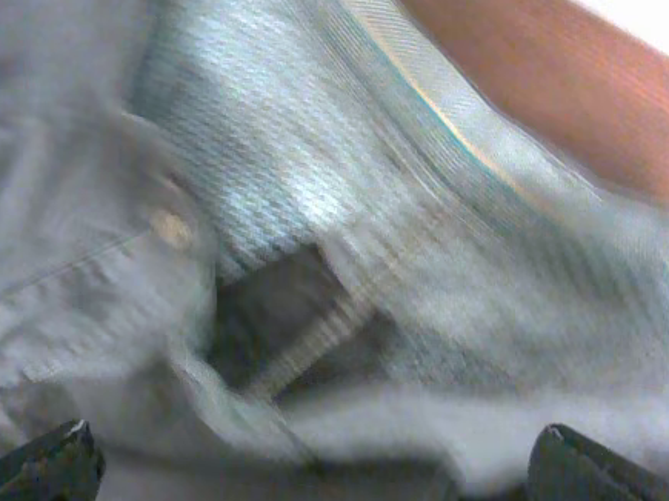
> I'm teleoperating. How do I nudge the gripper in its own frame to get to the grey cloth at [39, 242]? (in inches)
left 5.4 inches, down 0.8 inches, forward 6.2 inches
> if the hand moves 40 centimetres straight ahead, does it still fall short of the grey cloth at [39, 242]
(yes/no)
no
